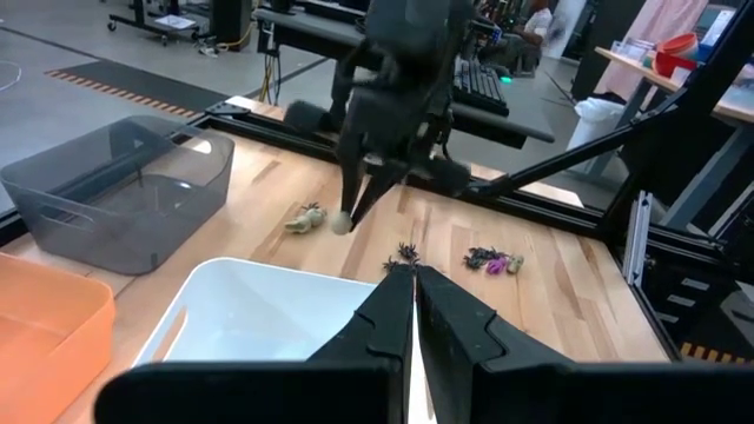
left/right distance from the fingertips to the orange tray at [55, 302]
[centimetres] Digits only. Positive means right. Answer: -26.7
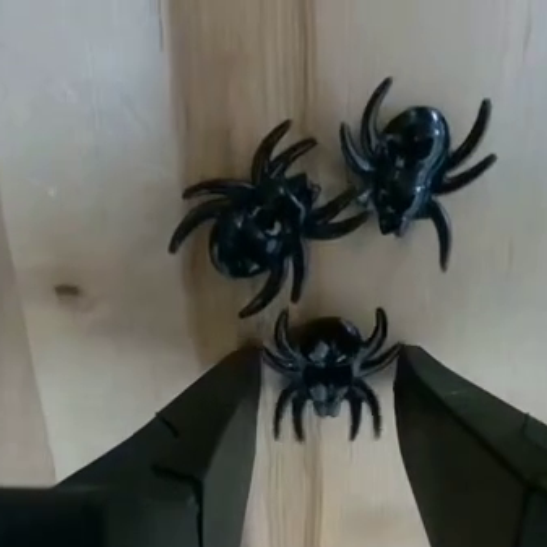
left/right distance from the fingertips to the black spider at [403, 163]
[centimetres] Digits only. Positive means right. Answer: +1.0
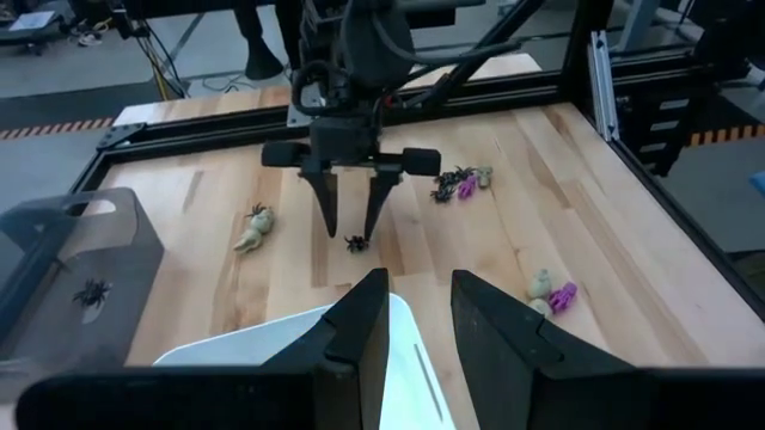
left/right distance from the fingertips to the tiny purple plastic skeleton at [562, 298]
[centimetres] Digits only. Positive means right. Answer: +15.5
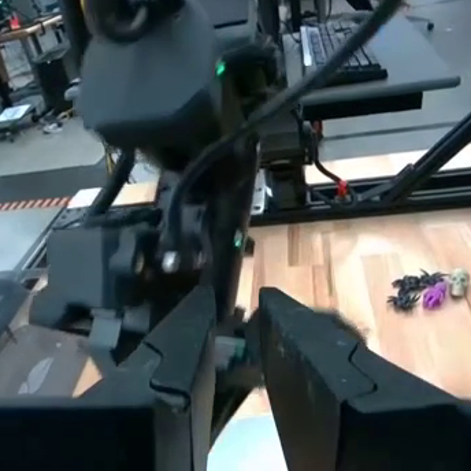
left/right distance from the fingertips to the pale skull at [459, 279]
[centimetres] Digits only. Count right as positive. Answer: +26.2
